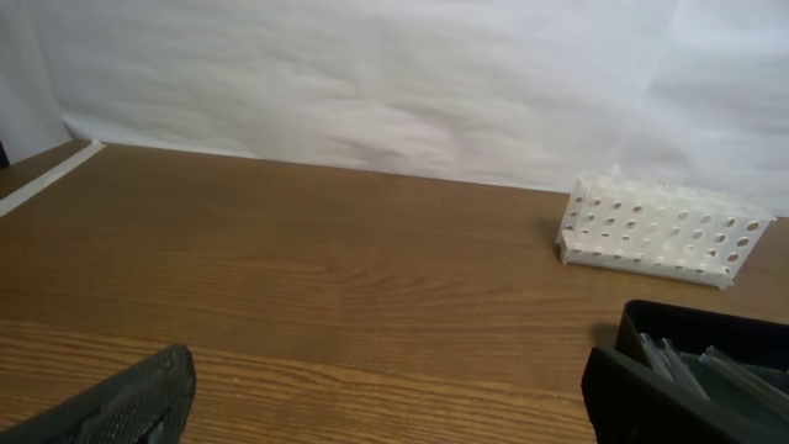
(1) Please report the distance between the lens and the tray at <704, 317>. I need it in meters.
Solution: Somewhere near 0.329 m.
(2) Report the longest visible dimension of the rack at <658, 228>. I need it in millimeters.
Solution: It's 198 mm long.
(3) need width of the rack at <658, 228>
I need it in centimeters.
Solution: Roughly 10.3 cm.
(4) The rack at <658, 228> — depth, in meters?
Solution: 0.437 m.
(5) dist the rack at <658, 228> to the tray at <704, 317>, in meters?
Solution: My estimate is 0.135 m.
